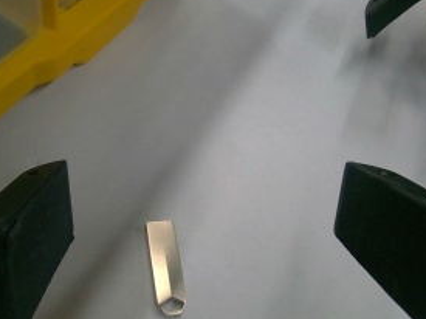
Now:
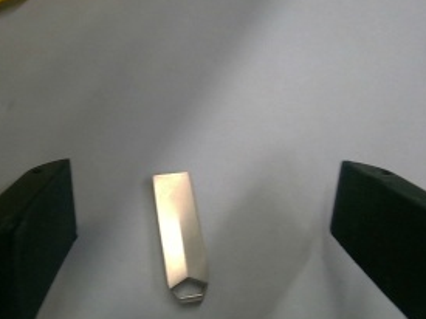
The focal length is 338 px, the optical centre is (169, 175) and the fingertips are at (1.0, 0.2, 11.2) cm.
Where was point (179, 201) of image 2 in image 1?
[165, 241]
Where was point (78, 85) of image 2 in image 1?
[89, 151]
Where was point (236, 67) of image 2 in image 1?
[207, 143]
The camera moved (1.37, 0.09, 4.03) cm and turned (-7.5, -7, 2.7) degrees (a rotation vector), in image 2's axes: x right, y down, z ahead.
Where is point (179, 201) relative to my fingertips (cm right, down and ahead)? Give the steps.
Match in image 1: (165, 241)
Lens distortion: small
Corrected for the turn = (165, 241) rotated by (7.5, 7, -2.7) degrees = (208, 195)
Parallax in x = 208 − 179 = 29 px
Pixels from centre = 208 − 169 = 39 px
Depth = (focal length × move right − pixels from centre × move ahead) ÷ parallax = (338 × 1.37 − 39 × 4.03) ÷ 29 = (463.06 − 157.17) ÷ 29 = 305.89 ÷ 29 = 10.5 cm
Right of the camera = (x − centre x) × depth ÷ focal length = (179 − 169) × 10.5 ÷ 338 = 0.3 cm
Down from the camera = (y − centre y) × depth ÷ focal length = (201 − 175) × 10.5 ÷ 338 = 0.8 cm
From the fingertips = (right, down, depth) − fingertips = (0.3, 0.8, 10.5) − (1.0, 0.2, 11.2) = (-0.7, 0.6, -0.7) cm
Between the fingers? yes
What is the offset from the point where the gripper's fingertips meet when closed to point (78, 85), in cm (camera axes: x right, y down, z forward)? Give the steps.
Match in image 1: (89, 151)
Lens distortion: small
Corrected for the turn = (89, 151) rotated by (7.5, 7, -2.7) degrees = (129, 110)
Parallax in x = 129 − 78 = 51 px
Pixels from centre = 129 − 169 = -40 px
Depth = (focal length × move right − pixels from centre × move ahead) ÷ parallax = (338 × 1.37 − (-40) × 4.03) ÷ 51 = (463.06 − (-161.2)) ÷ 51 = 624.26 ÷ 51 = 12.2 cm
Right of the camera = (x − centre x) × depth ÷ focal length = (78 − 169) × 12.2 ÷ 338 = -3.3 cm
Down from the camera = (y − centre y) × depth ÷ focal length = (85 − 175) × 12.2 ÷ 338 = -3.2 cm
From the fingertips = (right, down, depth) − fingertips = (-3.3, -3.2, 12.2) − (1.0, 0.2, 11.2) = (-4.3, -3.4, 1.0) cm
Between the fingers? no
